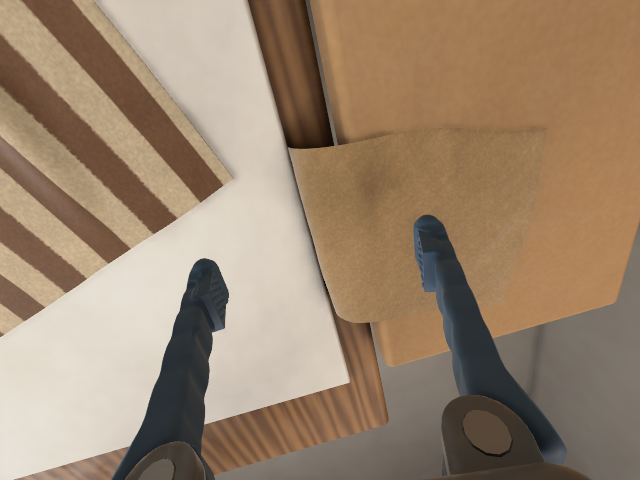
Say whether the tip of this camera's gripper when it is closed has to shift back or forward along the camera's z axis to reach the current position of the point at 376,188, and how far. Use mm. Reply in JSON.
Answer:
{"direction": "forward", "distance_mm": 23}

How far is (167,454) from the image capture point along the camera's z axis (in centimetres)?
6.8

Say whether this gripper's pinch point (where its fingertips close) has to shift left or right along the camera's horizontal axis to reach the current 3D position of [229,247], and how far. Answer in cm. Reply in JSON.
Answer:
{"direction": "left", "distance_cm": 8.0}

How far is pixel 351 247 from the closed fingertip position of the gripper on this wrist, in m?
0.052

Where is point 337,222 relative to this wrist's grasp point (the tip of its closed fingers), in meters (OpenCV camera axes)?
(0.016, -0.026, 0.036)

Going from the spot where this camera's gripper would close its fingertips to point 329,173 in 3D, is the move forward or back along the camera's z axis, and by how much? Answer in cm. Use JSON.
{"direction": "forward", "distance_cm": 2.0}

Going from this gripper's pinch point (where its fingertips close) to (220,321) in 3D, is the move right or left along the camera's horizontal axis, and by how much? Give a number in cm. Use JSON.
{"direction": "left", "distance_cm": 5.2}

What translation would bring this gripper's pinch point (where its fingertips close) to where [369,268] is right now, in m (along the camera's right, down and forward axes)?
(0.044, 0.012, 0.051)

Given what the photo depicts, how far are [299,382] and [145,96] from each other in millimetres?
317

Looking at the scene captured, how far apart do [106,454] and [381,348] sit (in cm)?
37.0

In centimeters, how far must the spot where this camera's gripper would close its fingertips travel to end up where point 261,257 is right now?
9.1

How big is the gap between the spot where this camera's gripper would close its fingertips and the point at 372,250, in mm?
63

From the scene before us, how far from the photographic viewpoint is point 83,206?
209mm

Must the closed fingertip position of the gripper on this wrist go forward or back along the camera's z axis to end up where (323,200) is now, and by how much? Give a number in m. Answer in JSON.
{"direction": "forward", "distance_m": 0.031}

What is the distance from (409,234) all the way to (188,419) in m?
0.186

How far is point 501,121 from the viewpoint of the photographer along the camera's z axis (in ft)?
0.635

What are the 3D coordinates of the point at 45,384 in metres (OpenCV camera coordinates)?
(-0.280, 0.147, 0.274)

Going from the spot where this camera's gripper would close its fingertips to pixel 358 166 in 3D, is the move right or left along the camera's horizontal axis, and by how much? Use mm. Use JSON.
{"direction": "right", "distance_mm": 29}

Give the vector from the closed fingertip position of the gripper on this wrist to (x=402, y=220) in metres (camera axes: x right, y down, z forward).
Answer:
(0.067, -0.027, 0.037)

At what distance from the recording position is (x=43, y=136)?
0.188 m
